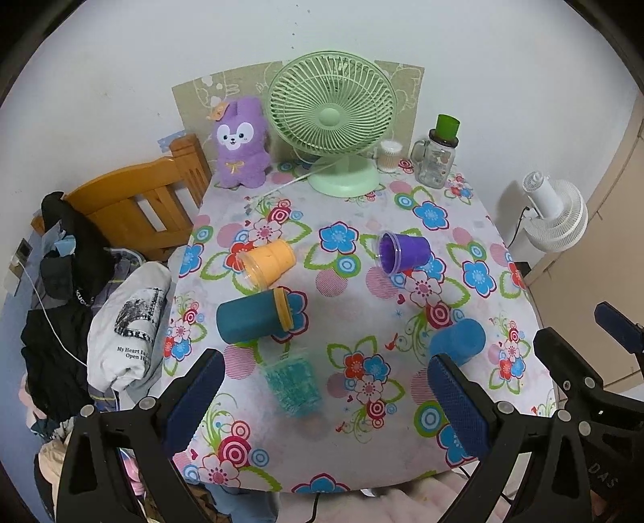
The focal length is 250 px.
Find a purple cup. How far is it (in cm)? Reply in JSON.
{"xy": [403, 252], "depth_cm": 37.4}
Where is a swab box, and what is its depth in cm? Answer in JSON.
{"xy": [389, 155], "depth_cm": 54.0}
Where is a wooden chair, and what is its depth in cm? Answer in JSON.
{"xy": [120, 219], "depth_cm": 63.1}
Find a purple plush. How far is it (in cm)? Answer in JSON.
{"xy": [240, 147], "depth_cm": 47.4}
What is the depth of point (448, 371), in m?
0.090
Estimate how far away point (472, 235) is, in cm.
47.4
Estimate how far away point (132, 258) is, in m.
0.755
